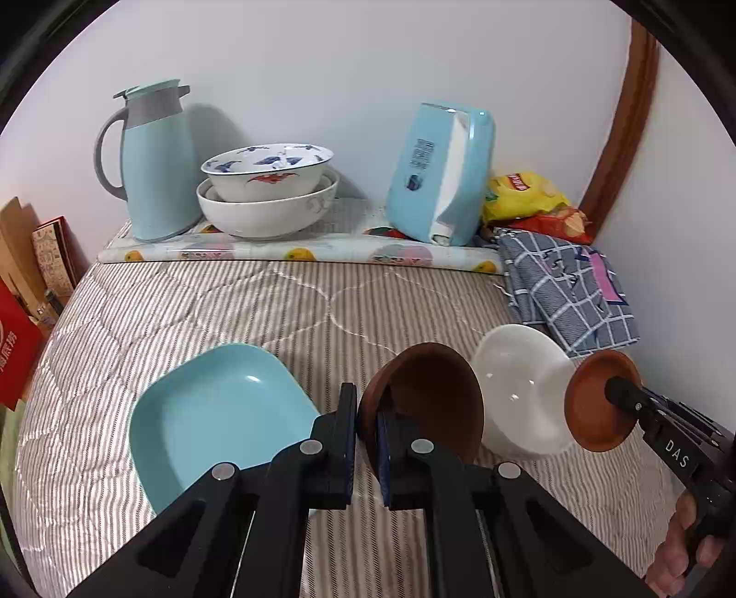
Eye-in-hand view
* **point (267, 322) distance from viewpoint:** 27.4 cm
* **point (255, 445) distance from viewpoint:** 18.7 cm
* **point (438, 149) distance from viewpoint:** 29.7 cm
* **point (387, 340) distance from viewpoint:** 27.9 cm
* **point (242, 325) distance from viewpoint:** 26.7 cm
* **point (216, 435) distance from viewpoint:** 18.4 cm
